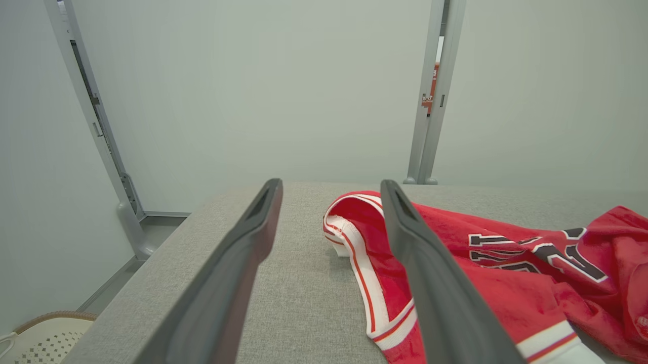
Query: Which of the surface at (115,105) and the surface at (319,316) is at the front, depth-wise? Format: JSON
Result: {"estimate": "surface at (319,316)"}
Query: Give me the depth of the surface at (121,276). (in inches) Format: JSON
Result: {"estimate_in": 25.6}
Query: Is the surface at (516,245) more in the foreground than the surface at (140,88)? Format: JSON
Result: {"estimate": true}
